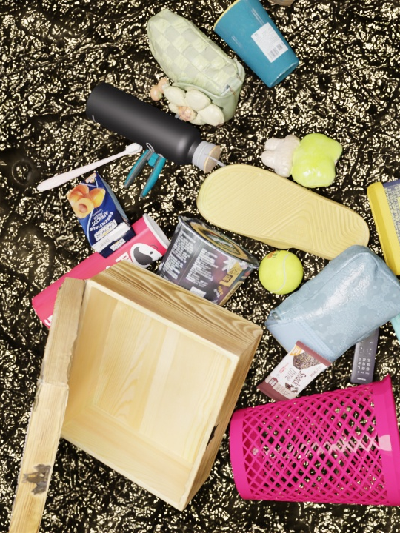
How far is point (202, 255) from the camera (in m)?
0.94
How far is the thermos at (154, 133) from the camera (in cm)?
101.0
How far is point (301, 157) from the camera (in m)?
0.98
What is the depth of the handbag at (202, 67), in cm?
99.5
